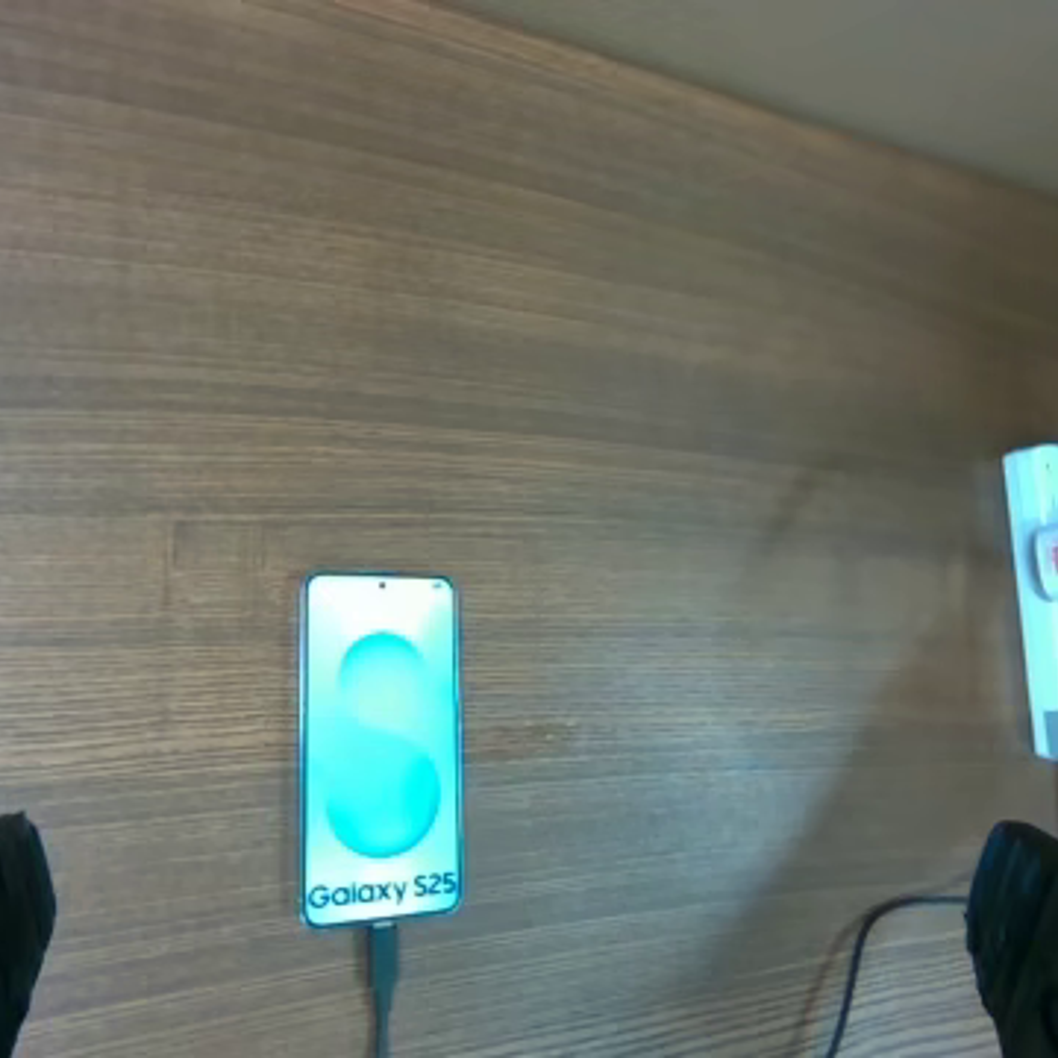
distance camera the phone
[cm] Return JSON.
Answer:
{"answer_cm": 40.9}
Hey, how wide's the phone? [cm] Return JSON.
Answer:
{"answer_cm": 6.9}
Please tell me how long the phone is. [cm] Return JSON.
Answer:
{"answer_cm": 14.4}
